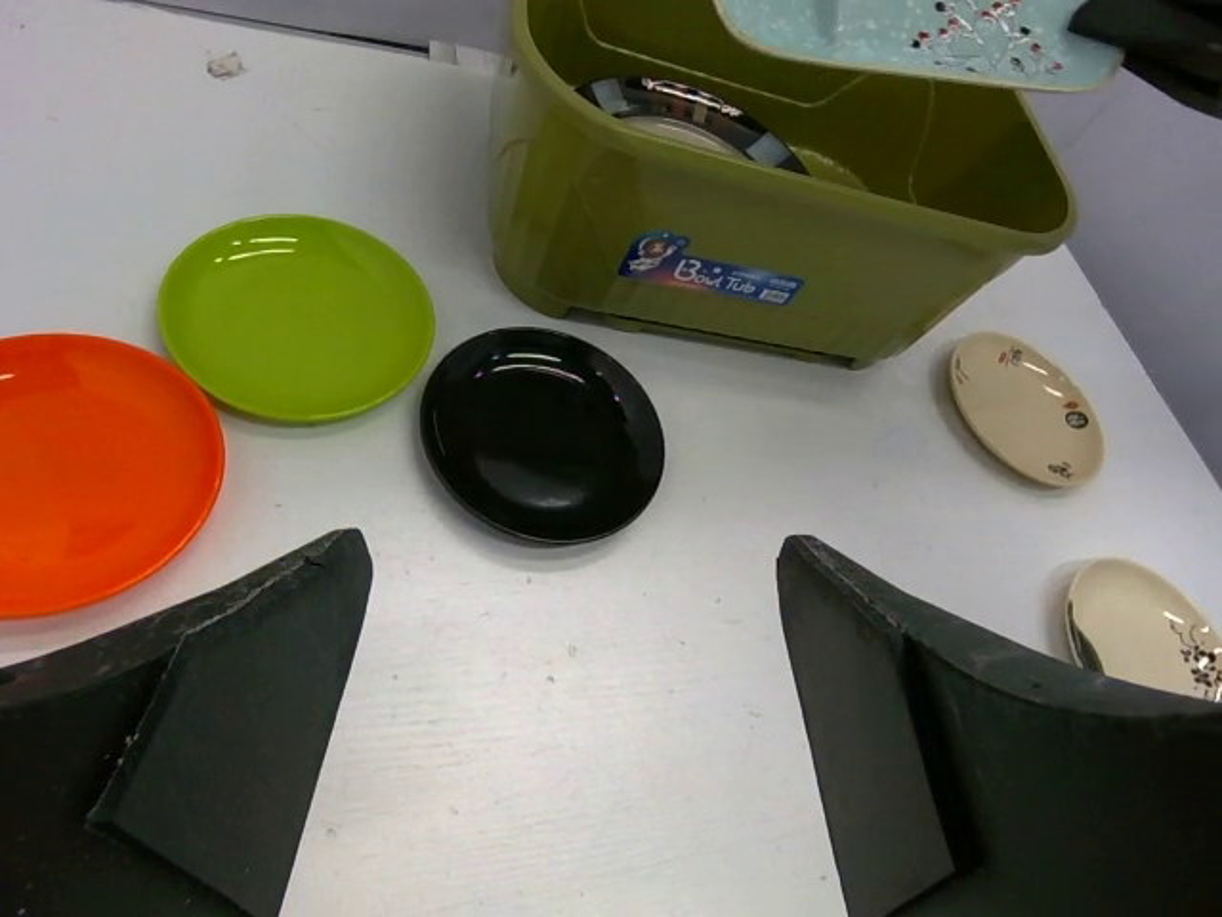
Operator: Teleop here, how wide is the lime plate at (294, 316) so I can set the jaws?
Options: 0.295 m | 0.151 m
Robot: 0.151 m
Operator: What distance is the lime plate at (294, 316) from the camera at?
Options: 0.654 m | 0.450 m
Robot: 0.450 m
